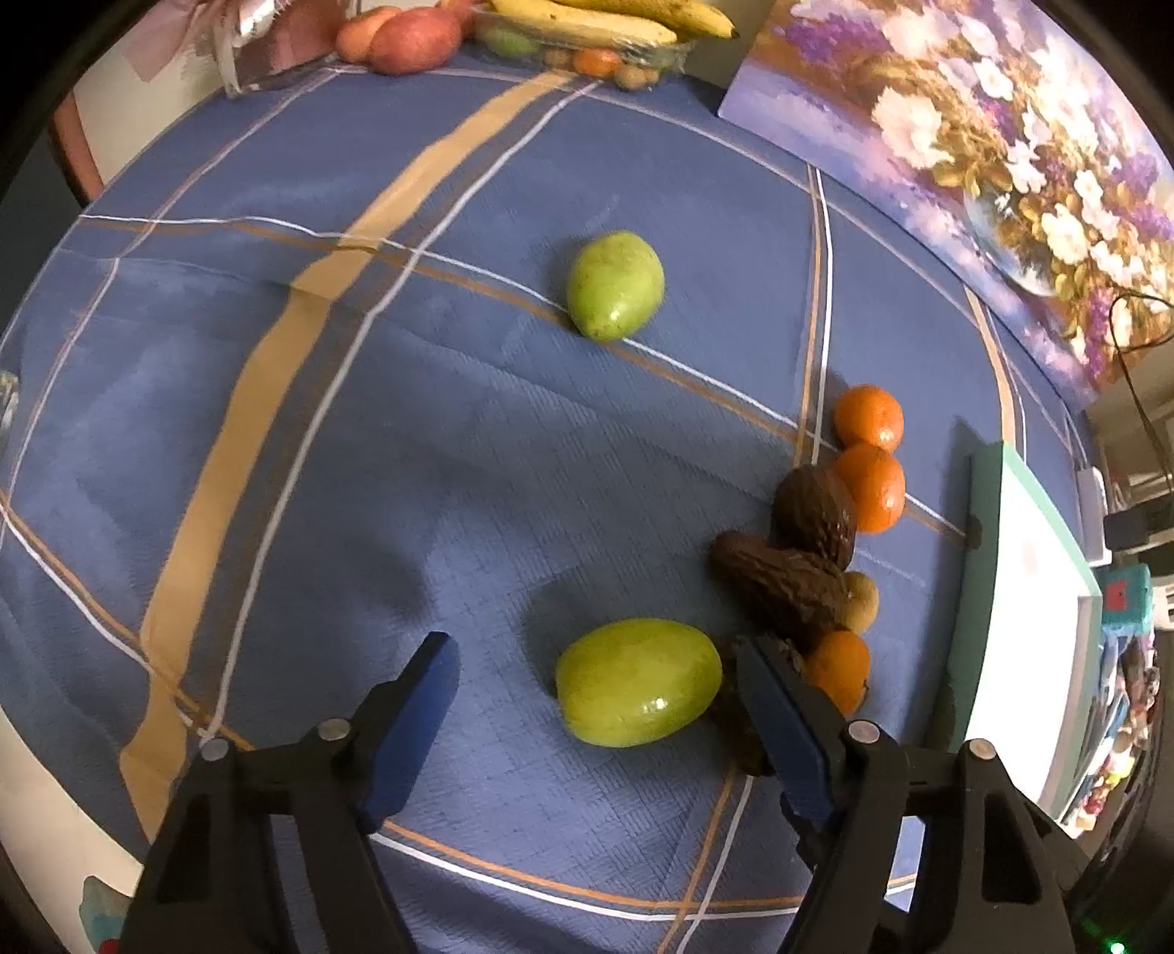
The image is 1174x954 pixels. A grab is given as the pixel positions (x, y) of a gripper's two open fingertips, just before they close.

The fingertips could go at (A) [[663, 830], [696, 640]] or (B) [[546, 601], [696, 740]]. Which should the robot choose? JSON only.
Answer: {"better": "B", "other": "finger_hits_object"}

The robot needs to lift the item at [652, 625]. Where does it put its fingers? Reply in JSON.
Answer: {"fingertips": [[582, 768], [669, 587]]}

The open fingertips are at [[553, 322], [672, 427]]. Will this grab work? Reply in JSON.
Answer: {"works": false, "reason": "slips"}

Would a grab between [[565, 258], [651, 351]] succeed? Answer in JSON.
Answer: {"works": true}

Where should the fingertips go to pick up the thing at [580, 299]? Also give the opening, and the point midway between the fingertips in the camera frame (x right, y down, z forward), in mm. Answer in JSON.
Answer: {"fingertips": [[541, 278], [676, 329]], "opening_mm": 59, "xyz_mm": [6, -87, 169]}

